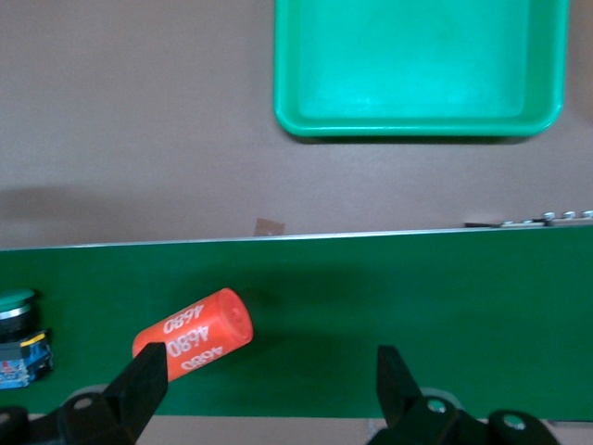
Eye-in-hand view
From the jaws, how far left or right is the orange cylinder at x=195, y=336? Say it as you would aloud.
Fifty-four millimetres to the left
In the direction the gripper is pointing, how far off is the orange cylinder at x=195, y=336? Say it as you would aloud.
Sixty millimetres
